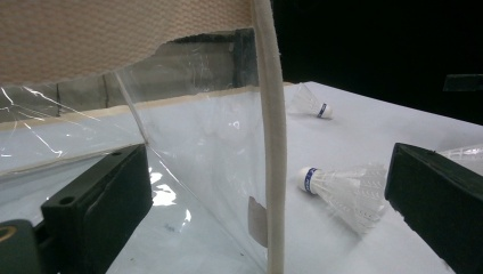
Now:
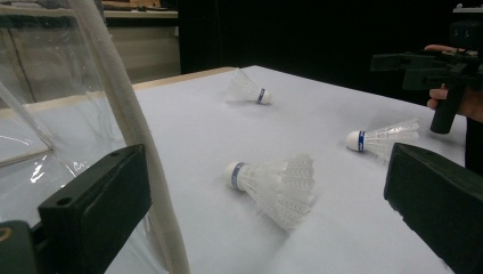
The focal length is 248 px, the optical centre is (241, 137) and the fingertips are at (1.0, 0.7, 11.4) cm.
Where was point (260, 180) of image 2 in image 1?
[336, 184]
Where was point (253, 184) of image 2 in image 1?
[328, 187]
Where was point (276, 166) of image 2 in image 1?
[353, 171]
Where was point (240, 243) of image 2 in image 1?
[316, 239]
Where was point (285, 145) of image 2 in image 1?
[349, 158]
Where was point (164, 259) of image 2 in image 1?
[266, 236]
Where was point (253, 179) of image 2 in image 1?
[328, 183]
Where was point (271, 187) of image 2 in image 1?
[350, 190]
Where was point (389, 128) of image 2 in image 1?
[464, 149]
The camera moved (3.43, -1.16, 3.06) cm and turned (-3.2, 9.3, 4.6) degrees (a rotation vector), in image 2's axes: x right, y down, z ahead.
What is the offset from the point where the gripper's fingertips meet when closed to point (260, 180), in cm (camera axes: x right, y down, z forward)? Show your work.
Match in image 1: (336, 184)
Lens distortion: small
With the camera's turn undone = (336, 184) rotated by (3.2, -9.3, -4.6) degrees = (294, 162)
Disparity in x = 294 − 260 = 34 px
Pixels from centre = 294 − 241 = 53 px
Depth = (focal length × move right − pixels from centre × move ahead) ÷ disparity = (248 × 3.43 − 53 × 3.06) ÷ 34 = (850.64 − 162.18) ÷ 34 = 688.46 ÷ 34 = 20.2 cm
Right of the camera = (x − centre x) × depth ÷ focal length = (260 − 241) × 20.2 ÷ 248 = 1.5 cm
Down from the camera = (y − centre y) × depth ÷ focal length = (180 − 137) × 20.2 ÷ 248 = 3.5 cm
Offset = (right, down, depth) − fingertips = (1.5, 3.5, 20.2) − (1.0, 0.7, 11.4) = (0.5, 2.8, 8.8) cm
Between the fingers? no
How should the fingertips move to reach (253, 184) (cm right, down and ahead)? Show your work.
Match in image 1: (328, 187)
Lens distortion: small
With the camera's turn undone = (328, 187) rotated by (3.2, -9.3, -4.6) degrees = (287, 166)
Disparity in x = 287 − 253 = 34 px
Pixels from centre = 287 − 241 = 46 px
Depth = (focal length × move right − pixels from centre × move ahead) ÷ disparity = (248 × 3.43 − 46 × 3.06) ÷ 34 = (850.64 − 140.76) ÷ 34 = 709.88 ÷ 34 = 20.9 cm
Right of the camera = (x − centre x) × depth ÷ focal length = (253 − 241) × 20.9 ÷ 248 = 1.0 cm
Down from the camera = (y − centre y) × depth ÷ focal length = (184 − 137) × 20.9 ÷ 248 = 4.0 cm
Offset = (right, down, depth) − fingertips = (1.0, 4.0, 20.9) − (1.0, 0.7, 11.4) = (0.0, 3.3, 9.5) cm
Between the fingers? no
